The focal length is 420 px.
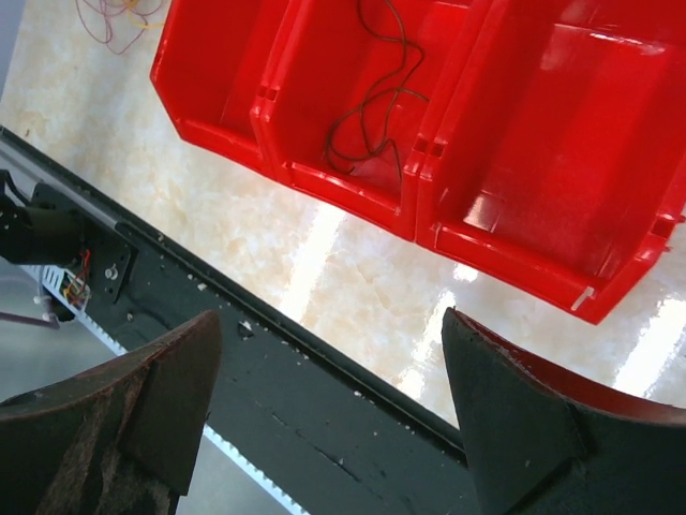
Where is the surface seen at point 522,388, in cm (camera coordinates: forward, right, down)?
(8.6, 3.7, 2.6)

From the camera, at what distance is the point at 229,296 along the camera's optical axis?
0.396 m

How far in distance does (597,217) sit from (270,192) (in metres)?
0.255

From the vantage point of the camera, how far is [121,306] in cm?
45.2

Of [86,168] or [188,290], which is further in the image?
[86,168]

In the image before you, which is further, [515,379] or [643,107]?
[643,107]

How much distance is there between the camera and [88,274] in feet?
1.559

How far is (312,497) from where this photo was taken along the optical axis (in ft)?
1.139

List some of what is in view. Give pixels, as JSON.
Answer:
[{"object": "thin dark cable", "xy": [369, 108]}]

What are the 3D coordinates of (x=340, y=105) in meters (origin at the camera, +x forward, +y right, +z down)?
(0.334, -0.002, -0.124)

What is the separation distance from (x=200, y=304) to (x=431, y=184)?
270 millimetres

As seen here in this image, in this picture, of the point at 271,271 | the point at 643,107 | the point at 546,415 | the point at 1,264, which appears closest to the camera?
the point at 546,415

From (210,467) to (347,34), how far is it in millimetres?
398

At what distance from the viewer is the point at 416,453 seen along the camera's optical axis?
31.4 centimetres

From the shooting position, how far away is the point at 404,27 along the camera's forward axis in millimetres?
317

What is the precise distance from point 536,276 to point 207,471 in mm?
351

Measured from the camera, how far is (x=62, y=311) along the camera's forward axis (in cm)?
50.6

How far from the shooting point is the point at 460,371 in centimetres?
12.6
